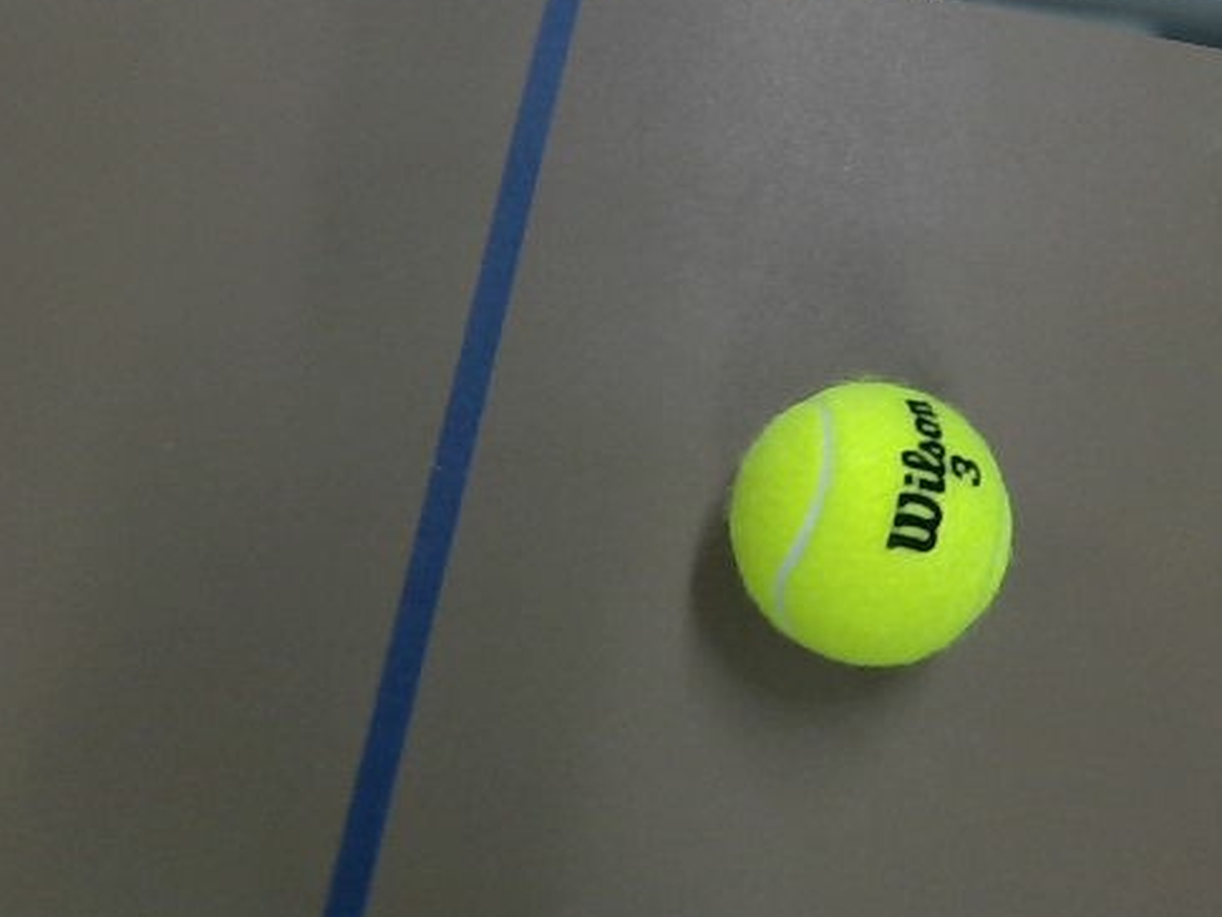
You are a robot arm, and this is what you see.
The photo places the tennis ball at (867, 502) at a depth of 26.3 centimetres.
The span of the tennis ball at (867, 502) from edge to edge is 6.6 centimetres.
